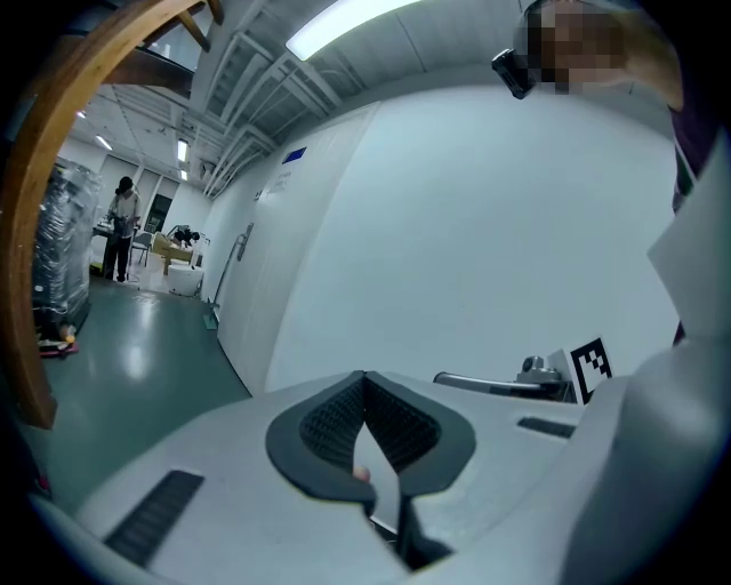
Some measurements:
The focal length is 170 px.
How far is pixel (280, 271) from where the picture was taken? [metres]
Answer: Approx. 0.912 metres.
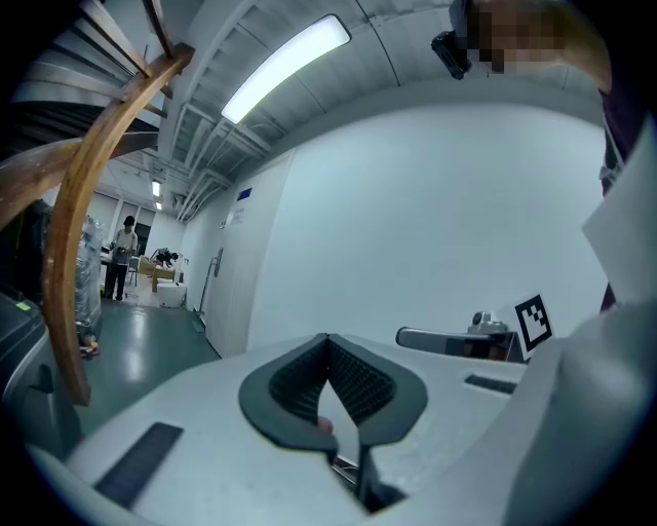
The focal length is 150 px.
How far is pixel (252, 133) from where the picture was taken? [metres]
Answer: Approx. 1.277 metres.
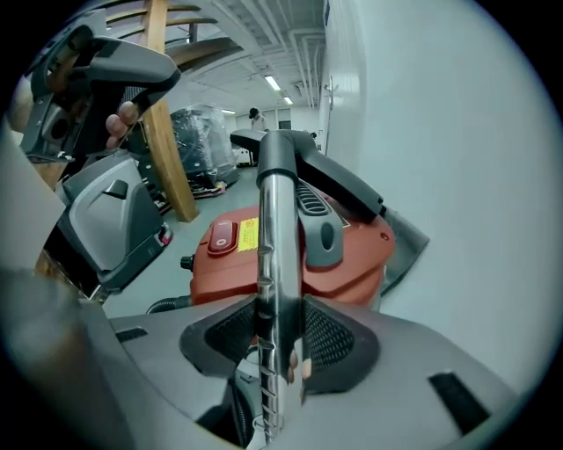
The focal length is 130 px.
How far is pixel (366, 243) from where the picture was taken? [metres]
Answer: Approx. 0.119 metres.
